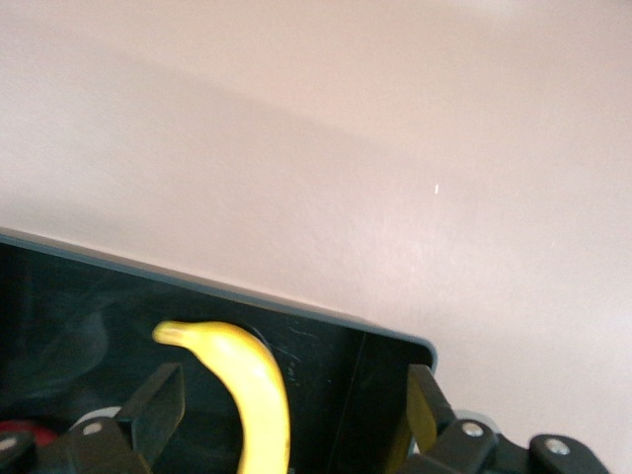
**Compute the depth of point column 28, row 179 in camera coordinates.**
27.2 cm

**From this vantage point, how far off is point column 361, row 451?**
28.8 cm

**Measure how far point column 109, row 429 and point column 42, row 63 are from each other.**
28.4 cm

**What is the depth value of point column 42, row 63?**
27.3 cm

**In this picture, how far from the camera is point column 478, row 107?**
34.7 cm

